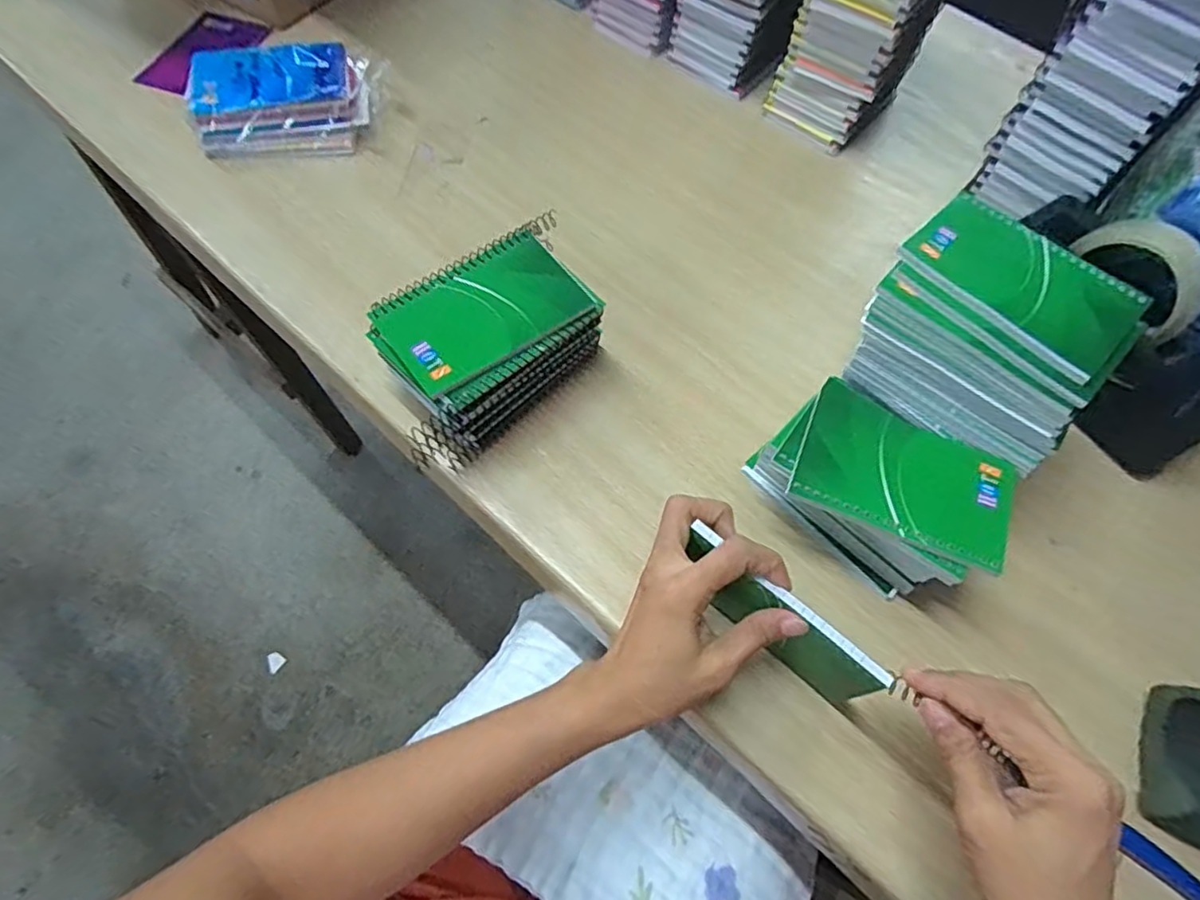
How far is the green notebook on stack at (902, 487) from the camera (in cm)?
39.6
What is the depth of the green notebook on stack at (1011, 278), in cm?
38.7
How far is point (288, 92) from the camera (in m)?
0.563
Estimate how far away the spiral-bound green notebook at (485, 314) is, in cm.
43.1
